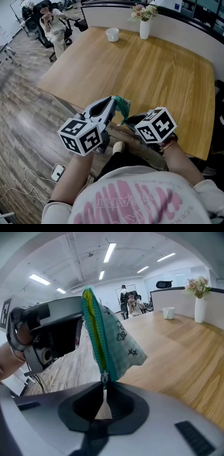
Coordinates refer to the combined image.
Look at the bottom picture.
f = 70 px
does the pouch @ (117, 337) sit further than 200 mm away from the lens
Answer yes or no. no
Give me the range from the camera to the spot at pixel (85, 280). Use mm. The spot at pixel (85, 280) has a depth from the camera of 3776 mm.
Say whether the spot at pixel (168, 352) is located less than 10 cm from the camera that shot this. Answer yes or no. no
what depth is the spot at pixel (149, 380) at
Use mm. The spot at pixel (149, 380) is at a depth of 190 mm.
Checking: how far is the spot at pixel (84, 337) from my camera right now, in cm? The depth of the spot at pixel (84, 337) is 317.8 cm.
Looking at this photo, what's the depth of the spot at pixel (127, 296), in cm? The estimated depth of the spot at pixel (127, 296) from the camera is 173.6 cm.
